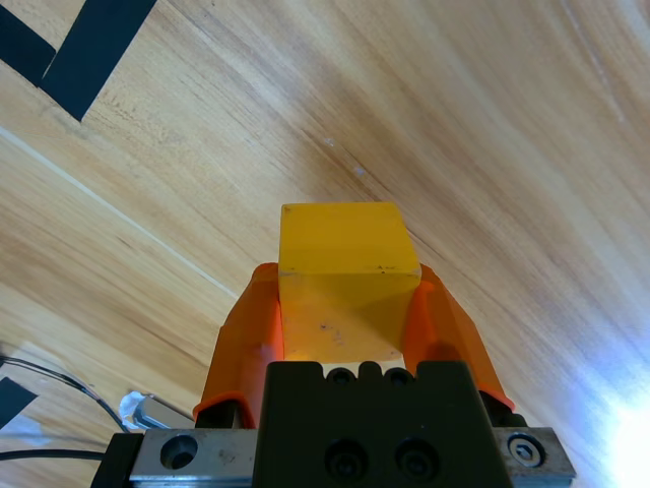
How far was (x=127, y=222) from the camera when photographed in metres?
0.203

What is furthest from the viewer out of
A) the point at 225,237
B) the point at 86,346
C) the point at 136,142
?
the point at 86,346

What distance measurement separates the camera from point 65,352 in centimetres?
25.7

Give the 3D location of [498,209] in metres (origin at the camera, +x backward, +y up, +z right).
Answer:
(-0.193, 0.021, 0.084)

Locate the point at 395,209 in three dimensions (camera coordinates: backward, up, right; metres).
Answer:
(-0.140, 0.015, 0.025)

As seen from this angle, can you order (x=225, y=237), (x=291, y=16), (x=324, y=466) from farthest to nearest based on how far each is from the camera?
(x=225, y=237)
(x=291, y=16)
(x=324, y=466)

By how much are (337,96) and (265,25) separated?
0.127 ft

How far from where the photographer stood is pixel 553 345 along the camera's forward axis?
0.784 feet

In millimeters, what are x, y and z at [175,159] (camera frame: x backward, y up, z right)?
(-185, 43, -70)

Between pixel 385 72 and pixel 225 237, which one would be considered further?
pixel 225 237

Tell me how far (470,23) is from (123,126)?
15.2 centimetres

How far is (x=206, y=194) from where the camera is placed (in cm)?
19.4

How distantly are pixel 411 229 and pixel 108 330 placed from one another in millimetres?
194

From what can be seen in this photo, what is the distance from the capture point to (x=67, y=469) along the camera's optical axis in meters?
0.333

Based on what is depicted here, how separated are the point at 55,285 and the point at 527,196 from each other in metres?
0.259

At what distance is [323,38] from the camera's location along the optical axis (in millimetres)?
156

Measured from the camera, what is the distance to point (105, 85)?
168mm

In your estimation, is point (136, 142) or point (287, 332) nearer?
point (287, 332)

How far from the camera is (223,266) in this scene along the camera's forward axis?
217mm

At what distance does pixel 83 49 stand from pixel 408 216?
158 millimetres

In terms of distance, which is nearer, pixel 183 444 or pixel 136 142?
pixel 183 444

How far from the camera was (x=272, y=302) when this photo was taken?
0.120 meters

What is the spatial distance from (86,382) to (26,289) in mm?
82
